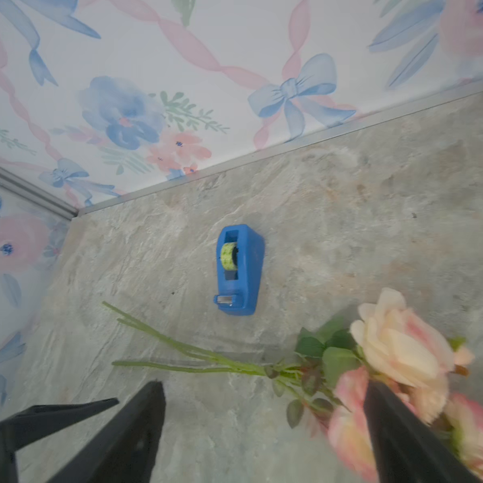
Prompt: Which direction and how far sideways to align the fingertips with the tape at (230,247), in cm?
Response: 5.7cm to the left, roughly.

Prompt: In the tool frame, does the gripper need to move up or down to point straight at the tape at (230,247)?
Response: For pointing at the tape at (230,247), the required vertical shift in the gripper frame is down.

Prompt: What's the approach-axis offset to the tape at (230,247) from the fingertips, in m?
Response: Roughly 0.271m ahead of the tips.

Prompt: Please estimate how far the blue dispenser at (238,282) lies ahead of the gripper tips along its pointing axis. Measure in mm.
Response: 255mm more.

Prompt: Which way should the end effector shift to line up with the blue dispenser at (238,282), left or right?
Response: Left for the blue dispenser at (238,282).

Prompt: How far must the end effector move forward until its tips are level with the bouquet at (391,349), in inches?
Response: 3.8in or so.

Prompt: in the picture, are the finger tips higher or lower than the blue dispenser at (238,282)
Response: In the picture, the finger tips appear lower than the blue dispenser at (238,282).

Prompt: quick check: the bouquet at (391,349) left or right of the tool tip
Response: I'd say right.

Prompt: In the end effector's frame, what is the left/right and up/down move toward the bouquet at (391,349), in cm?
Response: Move the gripper 9.7cm to the right and 8.1cm down.

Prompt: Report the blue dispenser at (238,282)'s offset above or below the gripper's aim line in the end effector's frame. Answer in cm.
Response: It's 13.1cm down in the gripper's frame.

